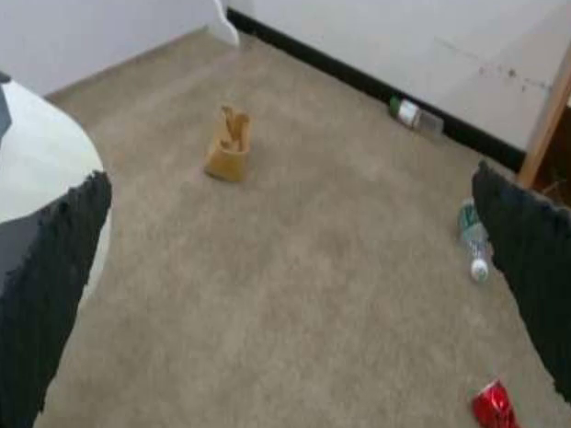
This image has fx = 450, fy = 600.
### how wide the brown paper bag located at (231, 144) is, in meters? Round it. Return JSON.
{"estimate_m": 0.09}

